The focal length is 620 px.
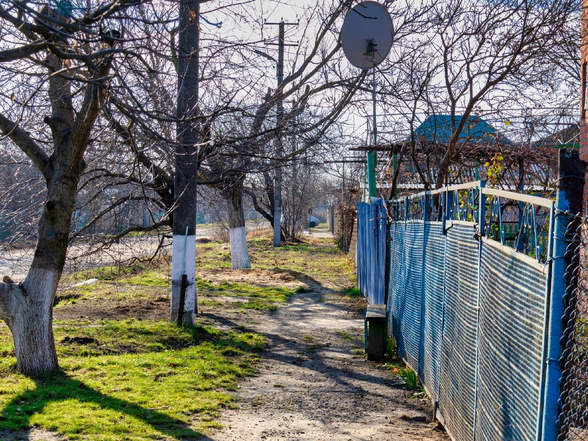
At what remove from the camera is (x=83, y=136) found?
257 inches

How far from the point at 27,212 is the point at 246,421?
6477 mm

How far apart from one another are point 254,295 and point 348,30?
745 cm

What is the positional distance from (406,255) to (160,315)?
4711mm

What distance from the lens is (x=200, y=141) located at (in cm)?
901

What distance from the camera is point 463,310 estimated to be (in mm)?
4604

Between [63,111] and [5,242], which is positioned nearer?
[63,111]

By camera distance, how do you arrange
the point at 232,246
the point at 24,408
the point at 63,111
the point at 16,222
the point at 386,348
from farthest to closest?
the point at 232,246 → the point at 16,222 → the point at 386,348 → the point at 63,111 → the point at 24,408

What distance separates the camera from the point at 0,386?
5934 mm

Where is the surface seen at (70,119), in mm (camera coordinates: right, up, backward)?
(-2412, 1092, -6647)

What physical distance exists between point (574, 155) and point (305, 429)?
11.6ft

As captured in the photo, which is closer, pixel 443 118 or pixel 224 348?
pixel 224 348

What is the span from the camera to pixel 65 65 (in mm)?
5923

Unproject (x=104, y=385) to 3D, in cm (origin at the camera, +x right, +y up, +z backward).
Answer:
(-191, -166, -622)

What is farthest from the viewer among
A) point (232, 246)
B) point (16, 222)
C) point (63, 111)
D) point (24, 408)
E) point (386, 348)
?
point (232, 246)

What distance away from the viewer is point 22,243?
10.1 meters

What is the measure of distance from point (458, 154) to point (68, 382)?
6580 millimetres

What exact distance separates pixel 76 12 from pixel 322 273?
45.0ft

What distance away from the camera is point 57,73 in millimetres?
4045

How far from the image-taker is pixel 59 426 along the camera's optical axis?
16.3ft

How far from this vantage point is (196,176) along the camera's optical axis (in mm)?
9472

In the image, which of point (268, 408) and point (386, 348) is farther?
point (386, 348)

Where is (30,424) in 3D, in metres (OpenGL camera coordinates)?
(-2.14, -1.66, -4.98)
